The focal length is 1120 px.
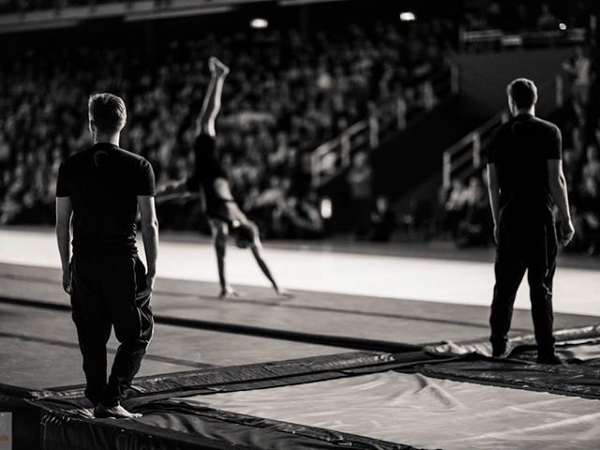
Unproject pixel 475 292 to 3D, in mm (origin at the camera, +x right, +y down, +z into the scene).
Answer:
(1738, 672, 11059)

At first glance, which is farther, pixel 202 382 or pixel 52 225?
pixel 52 225

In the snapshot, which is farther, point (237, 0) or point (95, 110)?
point (237, 0)

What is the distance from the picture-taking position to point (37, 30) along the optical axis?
32418 mm

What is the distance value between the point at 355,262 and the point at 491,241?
9.66 feet

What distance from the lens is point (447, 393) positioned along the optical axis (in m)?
5.93

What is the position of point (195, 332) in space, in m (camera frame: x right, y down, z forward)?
(-0.77, 0.79, 8.18)

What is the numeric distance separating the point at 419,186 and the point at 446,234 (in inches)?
105

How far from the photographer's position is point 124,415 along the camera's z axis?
519cm

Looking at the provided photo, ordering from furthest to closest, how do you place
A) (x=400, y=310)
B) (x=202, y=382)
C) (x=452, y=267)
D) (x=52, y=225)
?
(x=52, y=225), (x=452, y=267), (x=400, y=310), (x=202, y=382)

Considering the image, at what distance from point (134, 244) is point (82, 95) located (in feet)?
77.1

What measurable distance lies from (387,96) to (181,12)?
5.29 m

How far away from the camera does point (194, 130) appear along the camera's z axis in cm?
2320

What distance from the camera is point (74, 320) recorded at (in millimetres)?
5130

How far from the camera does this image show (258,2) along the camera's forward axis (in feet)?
74.5

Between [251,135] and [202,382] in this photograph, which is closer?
[202,382]

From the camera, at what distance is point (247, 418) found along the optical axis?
5.15 metres

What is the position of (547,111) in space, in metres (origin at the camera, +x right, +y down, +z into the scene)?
(4.50, -2.07, 20.30)

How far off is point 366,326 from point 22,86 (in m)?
23.6

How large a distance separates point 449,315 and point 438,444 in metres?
4.10

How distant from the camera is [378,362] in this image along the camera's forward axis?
6773mm

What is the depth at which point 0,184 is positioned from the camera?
2602 centimetres

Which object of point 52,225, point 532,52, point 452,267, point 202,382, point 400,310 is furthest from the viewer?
point 52,225
